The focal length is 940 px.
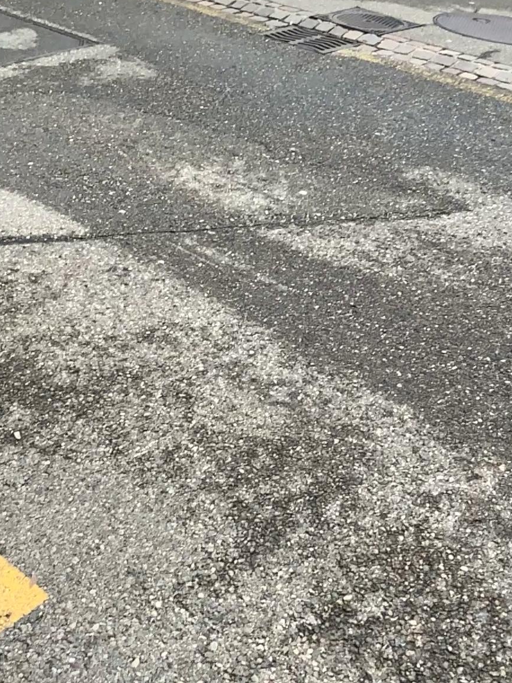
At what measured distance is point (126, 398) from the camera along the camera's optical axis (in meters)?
2.64

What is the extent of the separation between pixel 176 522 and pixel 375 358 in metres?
0.93

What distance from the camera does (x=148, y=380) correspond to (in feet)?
8.90

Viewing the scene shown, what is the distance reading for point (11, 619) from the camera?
77.0 inches

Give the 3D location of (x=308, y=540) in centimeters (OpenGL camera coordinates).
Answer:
(13, -47, -222)

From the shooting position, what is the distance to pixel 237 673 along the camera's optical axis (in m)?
1.89

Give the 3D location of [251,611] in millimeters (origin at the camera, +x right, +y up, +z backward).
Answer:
(-10, -583, -2028)

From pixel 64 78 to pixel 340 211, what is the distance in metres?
1.97

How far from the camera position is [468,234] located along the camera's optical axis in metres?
3.70

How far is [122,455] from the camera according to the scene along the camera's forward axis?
2.44 m

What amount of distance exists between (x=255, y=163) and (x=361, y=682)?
273 centimetres

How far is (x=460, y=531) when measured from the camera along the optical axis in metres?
2.28

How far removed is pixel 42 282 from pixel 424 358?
1279 mm

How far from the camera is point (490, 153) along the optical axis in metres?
4.45

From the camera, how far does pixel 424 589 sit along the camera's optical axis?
2.11 m

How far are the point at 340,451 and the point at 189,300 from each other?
87cm

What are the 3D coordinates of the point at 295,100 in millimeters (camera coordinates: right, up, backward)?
(207, 1253, -4934)
